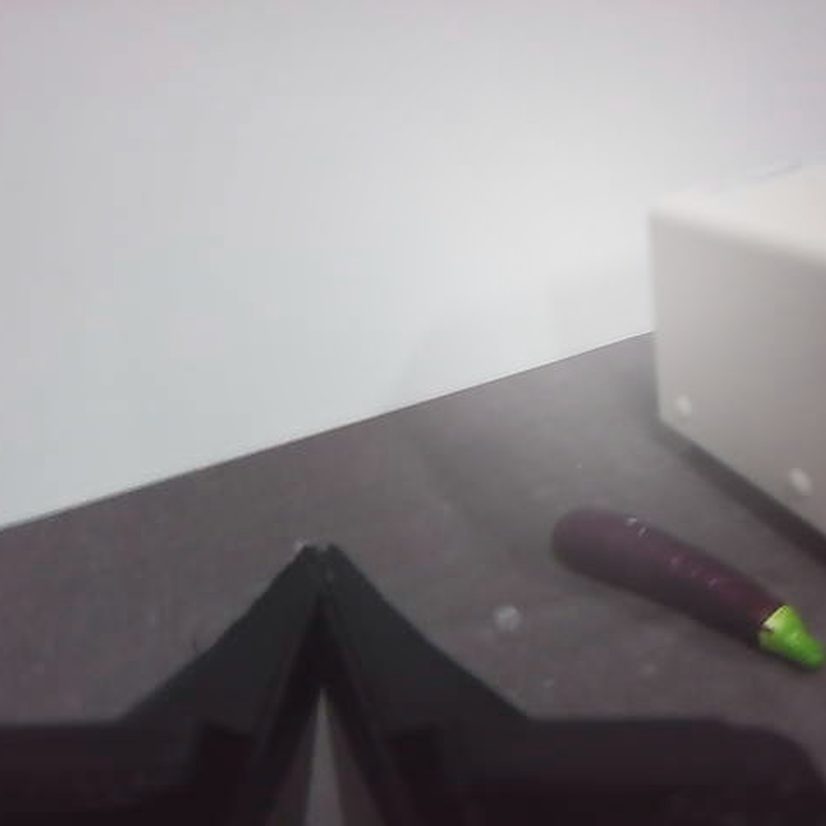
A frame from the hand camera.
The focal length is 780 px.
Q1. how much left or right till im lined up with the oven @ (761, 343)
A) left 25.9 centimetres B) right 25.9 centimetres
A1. B) right 25.9 centimetres

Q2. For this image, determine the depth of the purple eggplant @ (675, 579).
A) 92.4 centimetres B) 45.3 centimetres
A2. B) 45.3 centimetres

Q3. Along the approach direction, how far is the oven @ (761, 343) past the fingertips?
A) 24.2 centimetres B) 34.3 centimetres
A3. B) 34.3 centimetres

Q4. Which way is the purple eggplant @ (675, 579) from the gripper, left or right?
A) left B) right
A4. B) right

